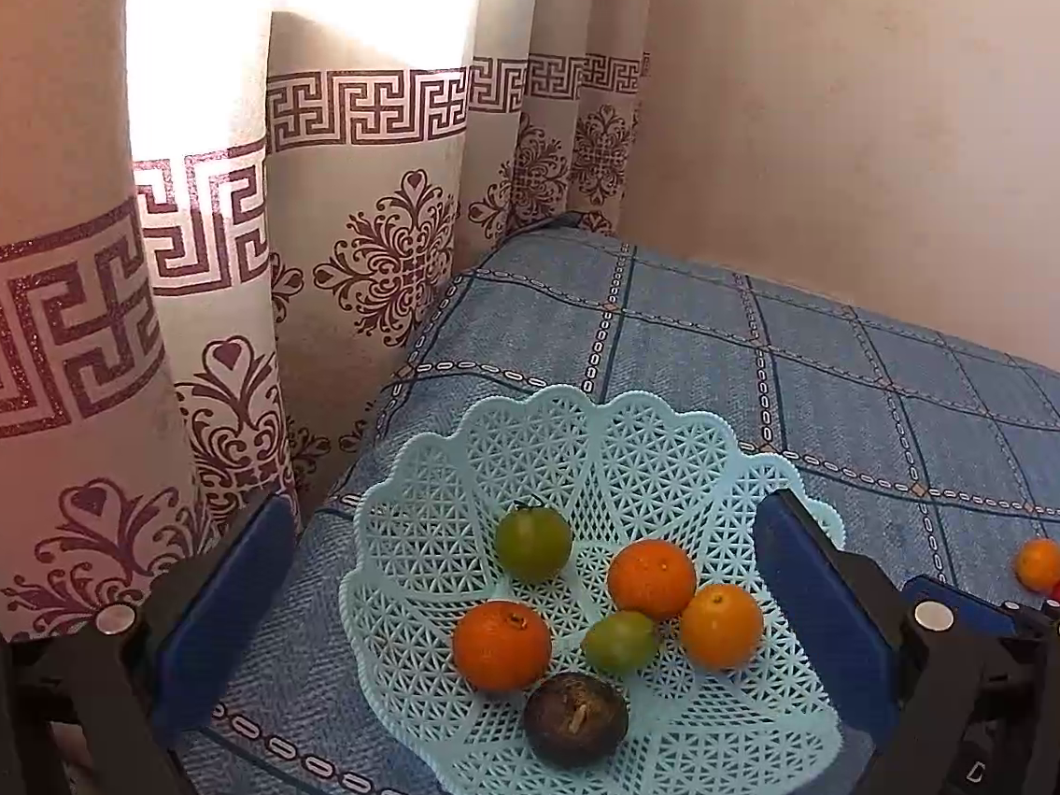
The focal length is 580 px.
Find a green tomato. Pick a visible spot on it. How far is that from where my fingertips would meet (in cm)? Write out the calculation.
Where the fingertips would meet: pixel (518, 487), depth ≈ 13.1 cm
Green tomato: pixel (533, 540), depth ≈ 24.1 cm
Forward = object depth - fingertip depth = 24.1 - 13.1 = 11.0 cm
Right of the fingertips ≈ 0.6 cm
Down from the fingertips ≈ 5.4 cm
Distance = √(forward² + right² + down²) = √(11.0² + 0.6² + 5.4²) = 12.3 cm
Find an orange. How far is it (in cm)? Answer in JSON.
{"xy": [502, 641], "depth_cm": 19.3}
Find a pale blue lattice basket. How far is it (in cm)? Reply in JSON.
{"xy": [714, 746], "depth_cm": 17.6}
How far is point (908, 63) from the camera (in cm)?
86.5
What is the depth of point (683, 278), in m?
0.551
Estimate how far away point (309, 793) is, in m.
0.152
